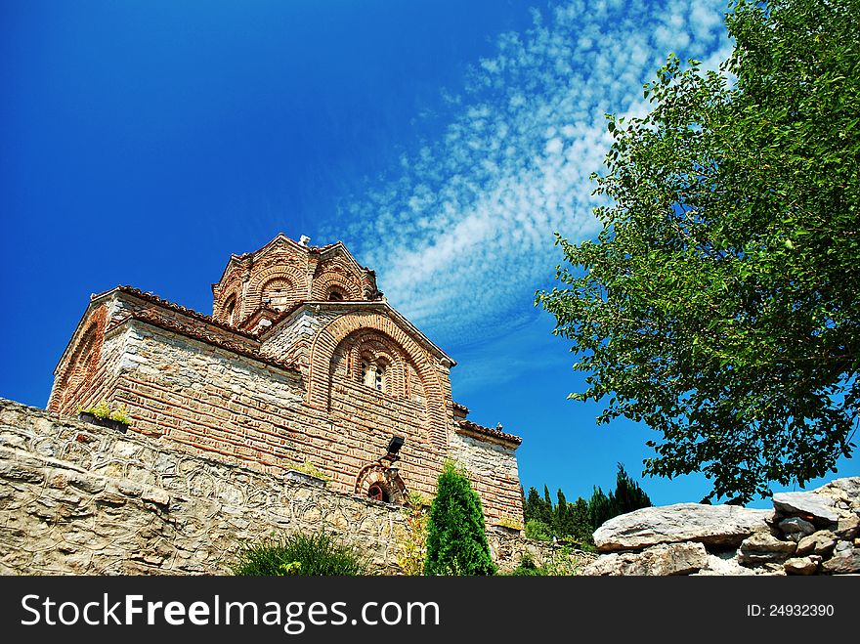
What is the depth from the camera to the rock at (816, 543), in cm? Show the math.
Edge pixels: (797, 544), (835, 543)
Real size across the view ≈ 35.1 cm
Apparent size = √((835 − 797)² + (544 − 543)²) = 38 px
Focal length ≈ 610 px
Depth = focal length × real size / apparent size = 610 × 35.1 / 38 = 563.4 cm
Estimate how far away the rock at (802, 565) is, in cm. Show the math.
Edge pixels: (782, 565), (819, 565)
Real size across the view ≈ 33.0 cm
Apparent size = 819 − 782 = 37 px
Depth = focal length × real size / apparent size = 610 × 33.0 / 37 = 544.1 cm
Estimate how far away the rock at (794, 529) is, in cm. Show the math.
Edge pixels: (778, 528), (815, 528)
Real size across the view ≈ 34.7 cm
Apparent size = 815 − 778 = 37 px
Depth = focal length × real size / apparent size = 610 × 34.7 / 37 = 572.1 cm
